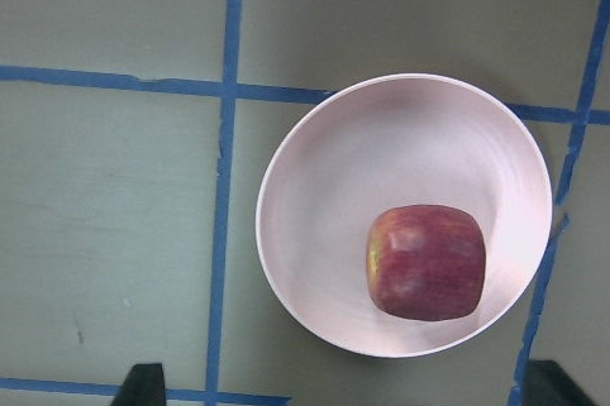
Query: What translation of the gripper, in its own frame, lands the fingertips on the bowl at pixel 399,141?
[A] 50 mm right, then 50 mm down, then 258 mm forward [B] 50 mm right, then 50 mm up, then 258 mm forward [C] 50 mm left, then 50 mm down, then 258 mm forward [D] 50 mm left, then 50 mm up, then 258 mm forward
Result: B
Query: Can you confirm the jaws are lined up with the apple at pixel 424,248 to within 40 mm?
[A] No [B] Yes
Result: A
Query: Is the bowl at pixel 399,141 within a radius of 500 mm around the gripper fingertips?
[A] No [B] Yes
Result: B
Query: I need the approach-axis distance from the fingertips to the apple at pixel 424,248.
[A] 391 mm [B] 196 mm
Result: B
